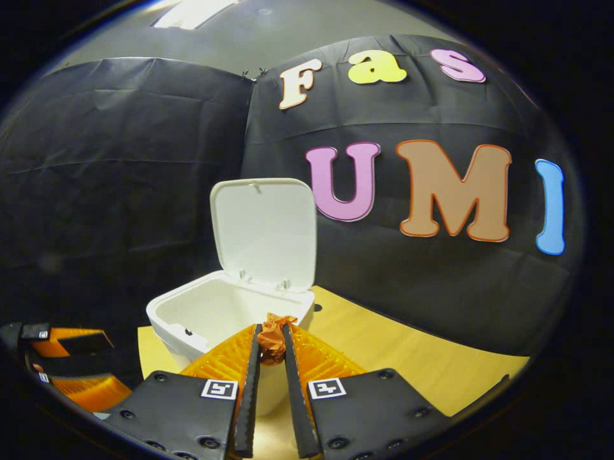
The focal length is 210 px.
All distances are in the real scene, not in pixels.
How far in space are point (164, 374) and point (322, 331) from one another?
1.862 ft

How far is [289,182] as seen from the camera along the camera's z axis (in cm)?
27.4

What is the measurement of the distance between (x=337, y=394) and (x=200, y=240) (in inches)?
44.54

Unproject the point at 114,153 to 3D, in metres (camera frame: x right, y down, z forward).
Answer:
(-0.966, -0.512, 0.675)

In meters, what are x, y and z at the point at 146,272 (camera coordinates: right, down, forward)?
(-0.843, 0.239, 0.855)

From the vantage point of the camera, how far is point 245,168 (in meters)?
1.17

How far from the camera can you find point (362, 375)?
66mm

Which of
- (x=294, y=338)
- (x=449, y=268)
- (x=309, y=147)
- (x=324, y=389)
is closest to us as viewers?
(x=324, y=389)

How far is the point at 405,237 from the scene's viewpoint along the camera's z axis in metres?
0.61

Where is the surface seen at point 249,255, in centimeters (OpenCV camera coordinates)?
(-9.2, 4.6, 33.0)

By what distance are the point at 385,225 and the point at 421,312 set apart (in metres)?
0.35

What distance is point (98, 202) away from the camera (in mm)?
661

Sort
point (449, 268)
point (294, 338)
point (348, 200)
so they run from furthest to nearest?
point (348, 200)
point (449, 268)
point (294, 338)

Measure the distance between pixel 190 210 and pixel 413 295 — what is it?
1.08m

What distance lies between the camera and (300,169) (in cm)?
87.4

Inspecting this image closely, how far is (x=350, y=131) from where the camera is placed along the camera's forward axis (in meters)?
0.69

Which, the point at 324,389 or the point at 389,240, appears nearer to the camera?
the point at 324,389

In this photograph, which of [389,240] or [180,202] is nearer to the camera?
[389,240]

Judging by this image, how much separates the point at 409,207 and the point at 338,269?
38.0 centimetres

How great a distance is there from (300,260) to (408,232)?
0.44 metres

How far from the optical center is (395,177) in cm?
60.3

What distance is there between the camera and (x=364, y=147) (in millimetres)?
655
